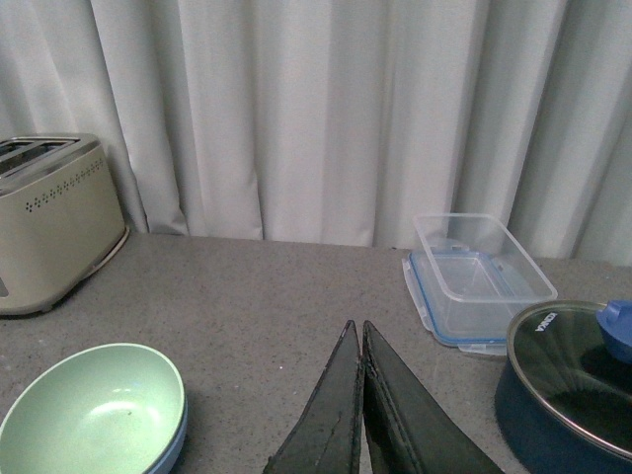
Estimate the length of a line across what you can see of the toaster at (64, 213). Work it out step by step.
Actual size ≈ 24.4 cm
Endpoints: (64, 135), (64, 295)
Size in pixels = 295 − 135 = 160 px
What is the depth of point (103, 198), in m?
0.617
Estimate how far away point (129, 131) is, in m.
0.587
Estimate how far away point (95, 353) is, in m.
0.358
